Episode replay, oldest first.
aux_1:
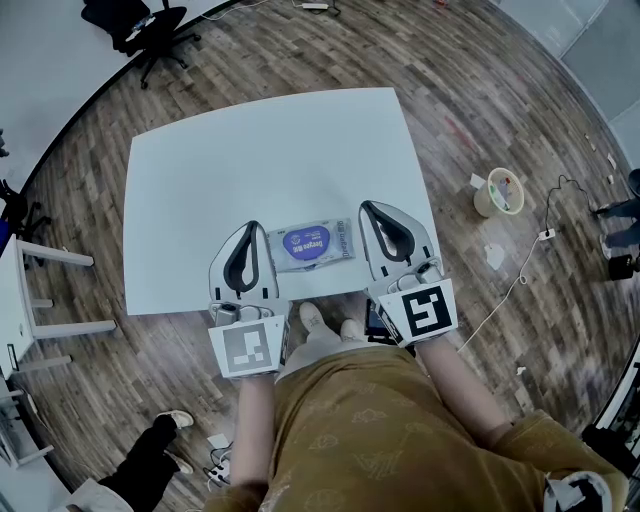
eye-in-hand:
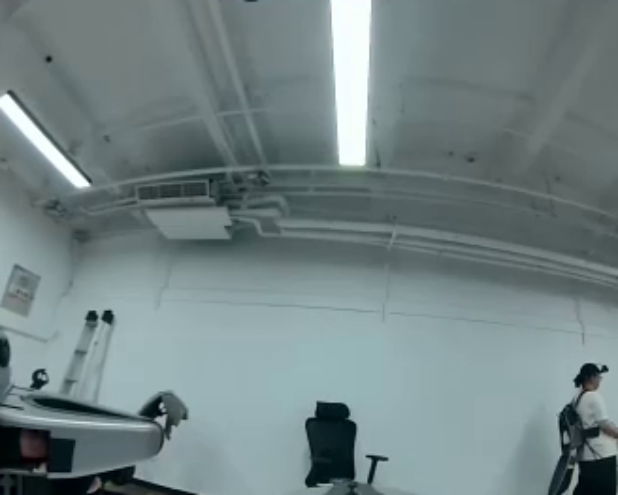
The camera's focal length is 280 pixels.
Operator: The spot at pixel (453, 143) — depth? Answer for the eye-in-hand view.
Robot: 2.70m.
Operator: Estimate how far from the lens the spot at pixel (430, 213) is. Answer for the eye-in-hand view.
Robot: 3.02m.
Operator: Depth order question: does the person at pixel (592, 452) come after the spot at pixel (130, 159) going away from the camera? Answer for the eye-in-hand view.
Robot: No.
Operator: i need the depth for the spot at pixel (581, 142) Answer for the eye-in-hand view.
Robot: 2.16m.
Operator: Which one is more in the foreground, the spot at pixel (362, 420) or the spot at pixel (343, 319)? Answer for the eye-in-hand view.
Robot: The spot at pixel (362, 420).
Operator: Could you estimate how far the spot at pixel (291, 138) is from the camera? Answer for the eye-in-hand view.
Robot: 2.84m.
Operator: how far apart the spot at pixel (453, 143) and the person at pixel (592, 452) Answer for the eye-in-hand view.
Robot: 3.06m.
